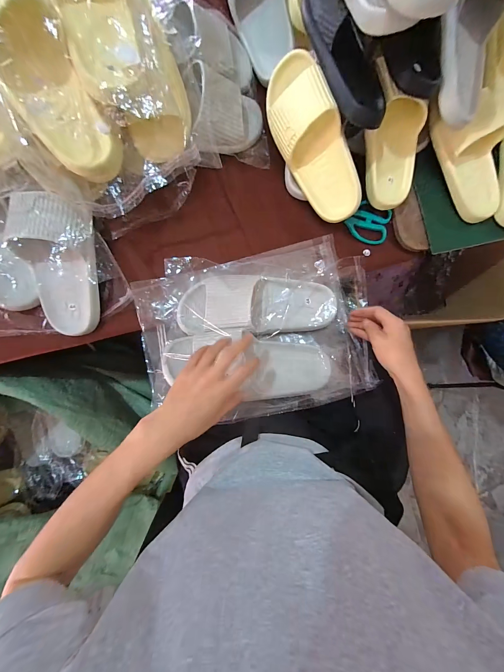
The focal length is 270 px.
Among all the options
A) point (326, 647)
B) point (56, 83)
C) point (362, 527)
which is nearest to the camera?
point (326, 647)

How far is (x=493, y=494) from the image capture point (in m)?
1.122

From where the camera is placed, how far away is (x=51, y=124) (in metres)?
0.334

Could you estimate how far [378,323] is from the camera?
43.9cm

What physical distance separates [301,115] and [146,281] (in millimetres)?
368

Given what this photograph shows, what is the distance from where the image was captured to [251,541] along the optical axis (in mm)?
248

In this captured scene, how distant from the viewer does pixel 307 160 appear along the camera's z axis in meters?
0.472

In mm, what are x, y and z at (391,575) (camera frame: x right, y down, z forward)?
(110, 189, 213)

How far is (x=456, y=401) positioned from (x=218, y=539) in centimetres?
119.8

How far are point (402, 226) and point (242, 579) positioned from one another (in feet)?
1.988

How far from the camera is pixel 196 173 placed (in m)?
0.481

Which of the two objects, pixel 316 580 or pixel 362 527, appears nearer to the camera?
pixel 316 580

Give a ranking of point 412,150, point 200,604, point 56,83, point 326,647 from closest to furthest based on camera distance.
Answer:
point 326,647 < point 200,604 < point 56,83 < point 412,150

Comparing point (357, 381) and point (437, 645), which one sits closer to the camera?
point (437, 645)

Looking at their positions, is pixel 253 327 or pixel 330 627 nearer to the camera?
pixel 330 627

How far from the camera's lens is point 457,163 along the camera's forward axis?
1.636 feet

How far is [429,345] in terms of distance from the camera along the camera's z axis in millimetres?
1065

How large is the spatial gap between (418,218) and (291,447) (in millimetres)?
505

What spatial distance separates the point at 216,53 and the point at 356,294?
47.9 centimetres

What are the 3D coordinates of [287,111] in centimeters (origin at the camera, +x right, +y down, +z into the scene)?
(5.9, -36.8, 44.2)

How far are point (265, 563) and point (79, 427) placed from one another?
53.7cm

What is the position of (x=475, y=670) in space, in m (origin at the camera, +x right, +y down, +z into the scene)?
(0.142, 0.213, 0.172)

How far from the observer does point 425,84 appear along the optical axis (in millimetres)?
408
